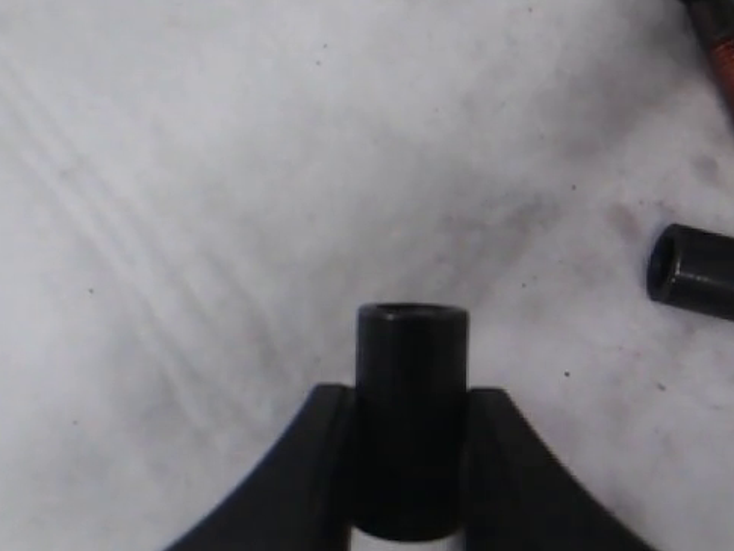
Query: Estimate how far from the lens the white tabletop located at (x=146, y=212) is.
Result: 167 millimeters.
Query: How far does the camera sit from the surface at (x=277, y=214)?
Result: 166 millimeters.
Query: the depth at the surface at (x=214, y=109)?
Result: 168 millimeters.
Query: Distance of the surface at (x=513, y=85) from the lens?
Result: 167 millimeters.
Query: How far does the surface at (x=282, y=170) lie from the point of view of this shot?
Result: 167 millimeters.
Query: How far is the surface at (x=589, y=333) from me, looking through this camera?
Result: 162 millimeters.
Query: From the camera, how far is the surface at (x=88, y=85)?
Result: 170 millimeters.
